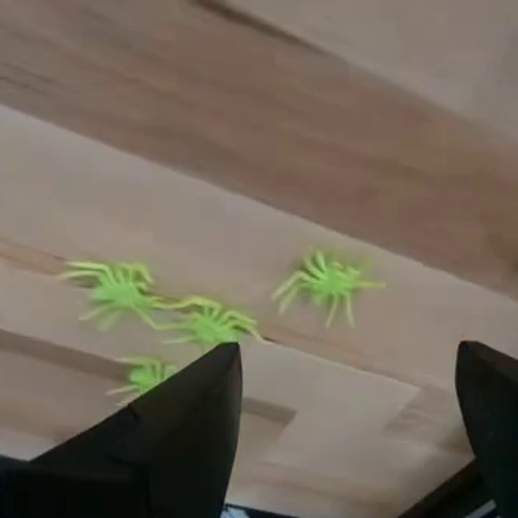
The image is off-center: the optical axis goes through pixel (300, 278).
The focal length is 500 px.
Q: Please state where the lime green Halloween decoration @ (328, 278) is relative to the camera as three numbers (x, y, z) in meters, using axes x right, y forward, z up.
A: 0.006, 0.154, -0.001
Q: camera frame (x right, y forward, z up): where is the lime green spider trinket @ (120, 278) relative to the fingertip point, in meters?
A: -0.070, 0.048, 0.018
